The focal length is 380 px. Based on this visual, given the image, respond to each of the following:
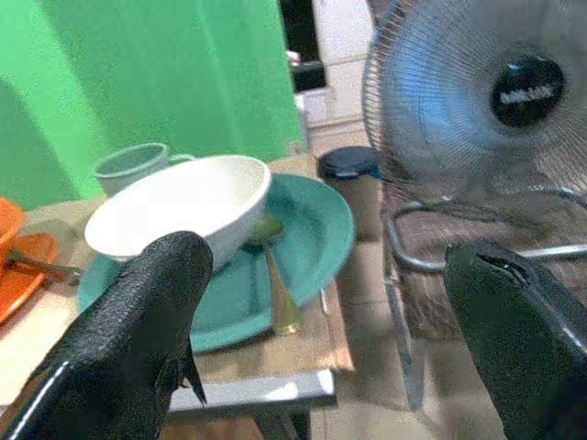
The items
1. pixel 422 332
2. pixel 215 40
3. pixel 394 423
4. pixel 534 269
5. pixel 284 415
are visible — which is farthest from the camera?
pixel 394 423

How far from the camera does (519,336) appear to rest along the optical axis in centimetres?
7.0

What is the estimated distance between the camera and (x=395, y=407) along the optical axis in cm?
84.3

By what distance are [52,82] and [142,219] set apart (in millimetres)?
255

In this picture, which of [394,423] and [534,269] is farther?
[394,423]

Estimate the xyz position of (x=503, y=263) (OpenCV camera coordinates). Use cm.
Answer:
(4.3, 0.9, 7.9)

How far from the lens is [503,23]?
1.618 ft

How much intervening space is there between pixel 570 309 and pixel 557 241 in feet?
2.264

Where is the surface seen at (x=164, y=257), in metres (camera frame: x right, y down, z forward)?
(-0.028, 0.008, 0.080)

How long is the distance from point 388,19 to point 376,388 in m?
0.768

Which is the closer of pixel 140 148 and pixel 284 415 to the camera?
pixel 284 415

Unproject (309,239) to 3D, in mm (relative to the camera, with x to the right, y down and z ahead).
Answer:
(10, 15, 301)

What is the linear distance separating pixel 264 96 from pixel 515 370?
0.415m

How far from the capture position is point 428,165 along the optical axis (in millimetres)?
631

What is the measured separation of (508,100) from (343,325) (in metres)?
0.449

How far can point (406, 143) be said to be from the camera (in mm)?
612

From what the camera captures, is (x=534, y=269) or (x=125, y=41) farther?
(x=125, y=41)

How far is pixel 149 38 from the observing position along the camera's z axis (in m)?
0.411

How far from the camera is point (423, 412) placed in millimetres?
826

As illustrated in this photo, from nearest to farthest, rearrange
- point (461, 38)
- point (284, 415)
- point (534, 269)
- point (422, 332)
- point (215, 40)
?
point (534, 269), point (284, 415), point (215, 40), point (461, 38), point (422, 332)

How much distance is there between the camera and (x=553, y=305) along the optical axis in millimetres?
66

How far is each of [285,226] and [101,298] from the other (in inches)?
10.04

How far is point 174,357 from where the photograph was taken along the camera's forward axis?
0.251 ft
